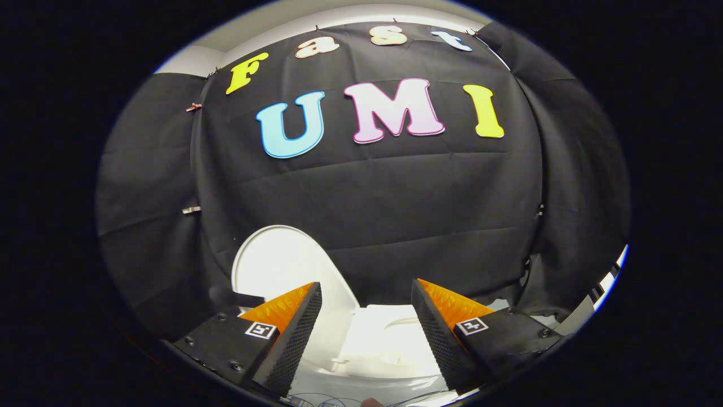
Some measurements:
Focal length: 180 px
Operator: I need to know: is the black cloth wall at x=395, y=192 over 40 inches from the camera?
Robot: No.
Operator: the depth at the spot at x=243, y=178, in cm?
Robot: Close to 72.3 centimetres.
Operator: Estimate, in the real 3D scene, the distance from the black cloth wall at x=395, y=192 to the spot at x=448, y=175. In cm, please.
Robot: About 23.3 centimetres.
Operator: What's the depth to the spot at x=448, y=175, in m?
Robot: Roughly 0.686 metres.
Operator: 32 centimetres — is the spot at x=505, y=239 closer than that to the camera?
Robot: No.
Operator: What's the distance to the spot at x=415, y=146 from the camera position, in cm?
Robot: I'd estimate 66.9 centimetres.
